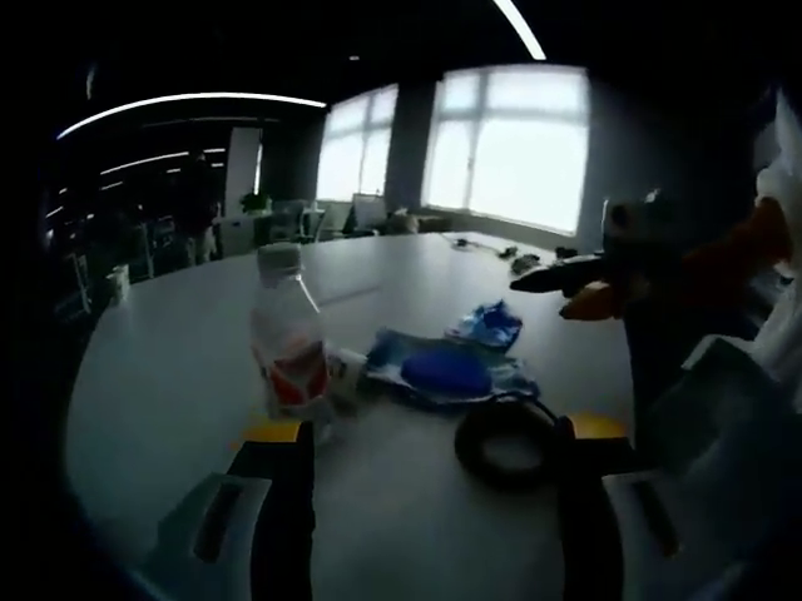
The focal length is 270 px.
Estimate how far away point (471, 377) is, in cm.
32.2
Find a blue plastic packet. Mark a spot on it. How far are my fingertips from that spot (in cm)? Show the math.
Where the fingertips would meet: at (421, 410), depth ≈ 12.4 cm
Blue plastic packet: at (485, 332), depth ≈ 40.6 cm
Forward = object depth - fingertip depth = 40.6 - 12.4 = 28.2 cm
Right of the fingertips ≈ 9.4 cm
Down from the fingertips ≈ -1.3 cm
Distance = √(forward² + right² + down²) = √(28.2² + 9.4² + (-1.3)²) = 29.8 cm
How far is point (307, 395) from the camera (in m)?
0.178
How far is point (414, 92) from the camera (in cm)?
248.7
